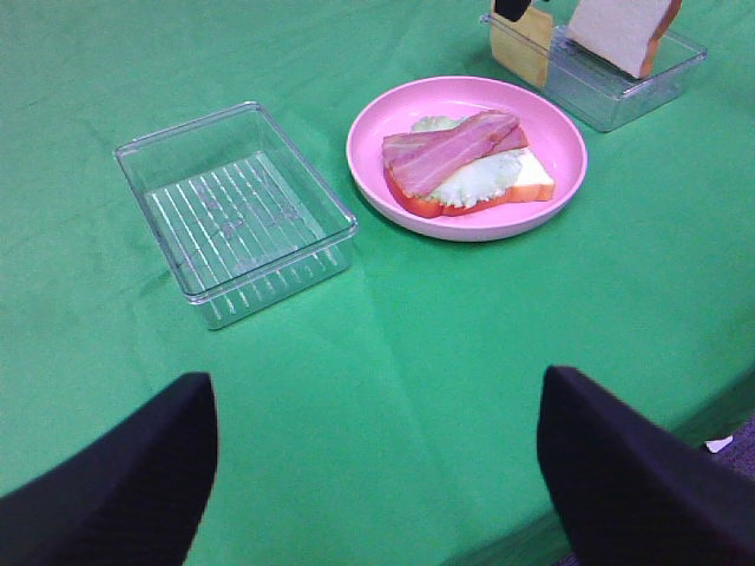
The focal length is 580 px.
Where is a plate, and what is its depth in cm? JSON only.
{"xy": [454, 97], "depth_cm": 58.6}
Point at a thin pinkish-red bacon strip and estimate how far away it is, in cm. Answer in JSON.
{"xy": [420, 159], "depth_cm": 50.7}
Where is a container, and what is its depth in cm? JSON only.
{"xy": [250, 226], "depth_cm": 49.8}
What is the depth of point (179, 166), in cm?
53.1
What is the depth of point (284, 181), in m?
0.533
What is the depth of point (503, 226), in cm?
45.9
